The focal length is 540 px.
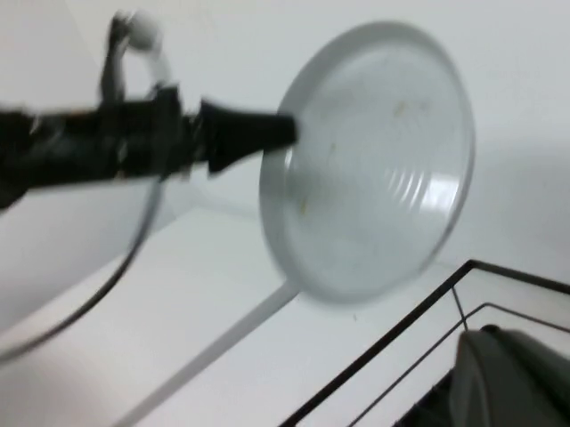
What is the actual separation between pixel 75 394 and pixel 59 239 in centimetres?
53.4

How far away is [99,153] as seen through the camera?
35.9cm

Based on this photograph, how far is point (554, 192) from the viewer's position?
2.000ft

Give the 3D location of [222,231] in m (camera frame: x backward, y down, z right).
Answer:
(-1.077, 0.013, -0.122)

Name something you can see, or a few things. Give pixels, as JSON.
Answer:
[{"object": "plate", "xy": [373, 165]}]

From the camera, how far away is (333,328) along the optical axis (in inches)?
28.18

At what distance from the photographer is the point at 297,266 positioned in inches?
16.60

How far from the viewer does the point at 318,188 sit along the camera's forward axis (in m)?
0.422

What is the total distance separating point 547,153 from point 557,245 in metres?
0.126

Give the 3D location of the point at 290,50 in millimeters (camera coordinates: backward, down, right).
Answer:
(-778, -251, 11)

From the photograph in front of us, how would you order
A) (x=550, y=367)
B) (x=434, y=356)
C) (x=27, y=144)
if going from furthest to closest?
(x=434, y=356) > (x=27, y=144) > (x=550, y=367)

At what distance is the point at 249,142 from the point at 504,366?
1.020 feet

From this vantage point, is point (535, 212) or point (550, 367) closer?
point (550, 367)

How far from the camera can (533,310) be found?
61.4cm

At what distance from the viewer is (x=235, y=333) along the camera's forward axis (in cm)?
79.1

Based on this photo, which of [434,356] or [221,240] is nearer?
[434,356]

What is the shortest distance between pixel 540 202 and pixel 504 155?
69mm

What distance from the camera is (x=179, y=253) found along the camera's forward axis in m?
1.074
